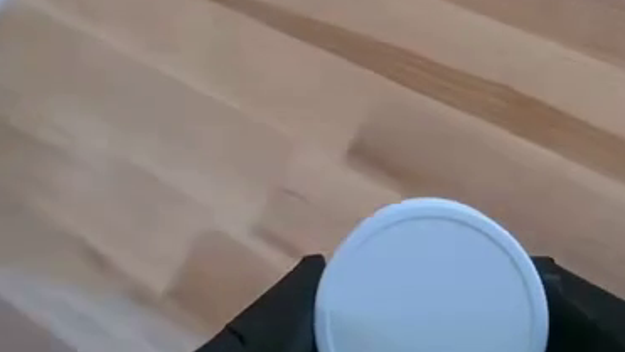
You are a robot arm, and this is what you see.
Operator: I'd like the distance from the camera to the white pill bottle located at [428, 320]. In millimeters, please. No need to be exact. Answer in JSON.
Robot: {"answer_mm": 80}
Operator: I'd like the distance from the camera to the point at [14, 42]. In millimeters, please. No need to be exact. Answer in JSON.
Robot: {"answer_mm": 335}
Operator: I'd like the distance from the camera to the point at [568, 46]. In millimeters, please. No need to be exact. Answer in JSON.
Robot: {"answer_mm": 215}
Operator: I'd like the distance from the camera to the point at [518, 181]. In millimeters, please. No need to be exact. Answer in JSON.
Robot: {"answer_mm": 209}
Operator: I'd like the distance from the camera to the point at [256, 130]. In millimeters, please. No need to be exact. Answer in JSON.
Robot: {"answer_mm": 258}
